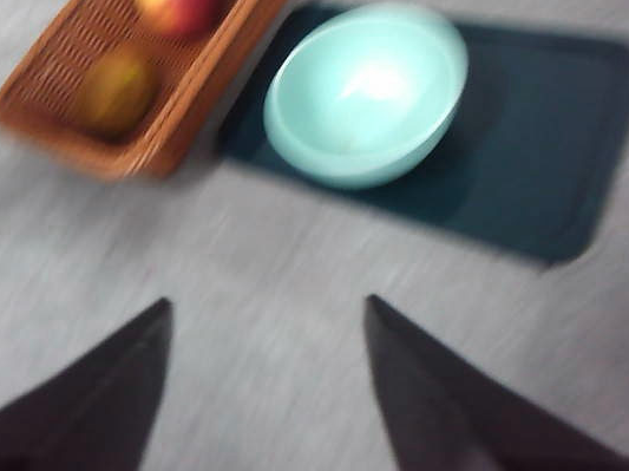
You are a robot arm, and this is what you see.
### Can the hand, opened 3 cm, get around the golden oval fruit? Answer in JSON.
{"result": false}

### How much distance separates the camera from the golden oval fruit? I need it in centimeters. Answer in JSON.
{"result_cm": 43.1}

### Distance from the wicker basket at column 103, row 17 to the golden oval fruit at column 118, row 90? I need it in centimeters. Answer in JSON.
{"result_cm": 11.9}

